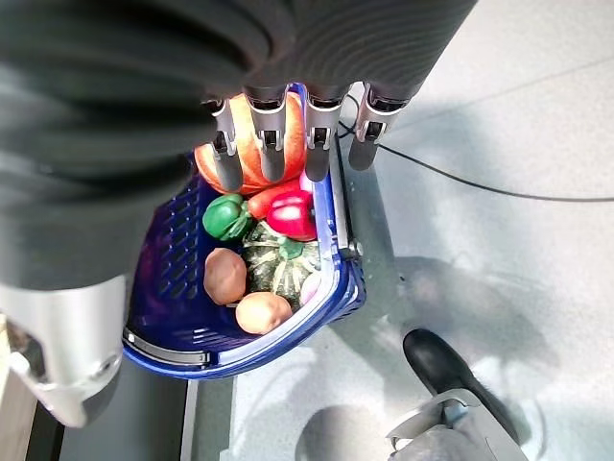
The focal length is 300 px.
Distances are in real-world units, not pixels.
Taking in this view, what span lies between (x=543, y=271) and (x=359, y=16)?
2.001 ft

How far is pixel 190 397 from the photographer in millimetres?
714

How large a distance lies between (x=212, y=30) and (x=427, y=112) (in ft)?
2.43

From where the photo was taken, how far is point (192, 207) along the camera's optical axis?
0.52 meters

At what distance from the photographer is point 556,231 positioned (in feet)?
1.70

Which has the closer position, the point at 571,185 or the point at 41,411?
the point at 41,411

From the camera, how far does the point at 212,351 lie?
30.4 cm

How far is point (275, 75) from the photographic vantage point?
0.302ft

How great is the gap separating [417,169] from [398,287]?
253 mm

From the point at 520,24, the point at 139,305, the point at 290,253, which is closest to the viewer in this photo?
the point at 139,305

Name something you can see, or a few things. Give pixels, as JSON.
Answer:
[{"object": "small striped squash", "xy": [272, 265]}]

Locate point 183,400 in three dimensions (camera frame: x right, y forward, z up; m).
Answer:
(-0.244, 0.700, -0.346)

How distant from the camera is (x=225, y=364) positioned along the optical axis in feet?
0.95

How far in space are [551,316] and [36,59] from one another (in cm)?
65.4

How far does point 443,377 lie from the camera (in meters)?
0.48

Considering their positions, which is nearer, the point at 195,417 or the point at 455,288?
the point at 455,288

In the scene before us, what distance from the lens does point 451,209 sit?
1.950 feet

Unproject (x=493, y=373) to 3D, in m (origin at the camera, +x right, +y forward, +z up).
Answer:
(0.332, 0.505, -0.205)
